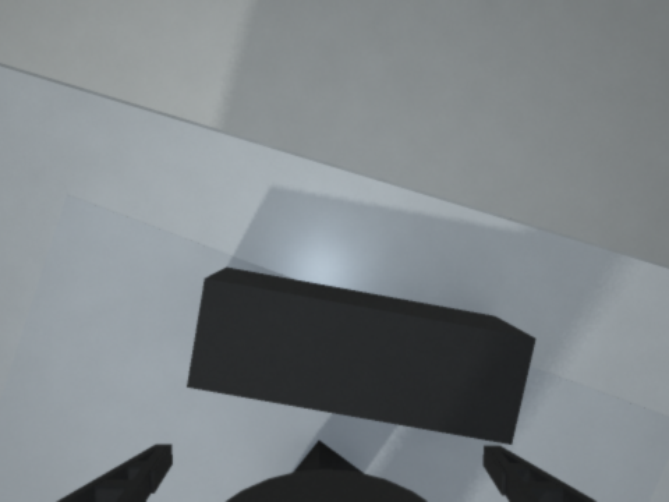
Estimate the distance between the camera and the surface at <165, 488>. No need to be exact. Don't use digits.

twenty-four centimetres

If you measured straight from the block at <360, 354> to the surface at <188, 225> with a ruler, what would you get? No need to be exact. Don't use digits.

twelve centimetres

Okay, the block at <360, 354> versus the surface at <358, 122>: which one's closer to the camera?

the block at <360, 354>

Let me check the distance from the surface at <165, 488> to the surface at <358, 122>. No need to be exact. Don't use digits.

eighty-four centimetres

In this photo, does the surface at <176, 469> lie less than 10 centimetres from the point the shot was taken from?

nope

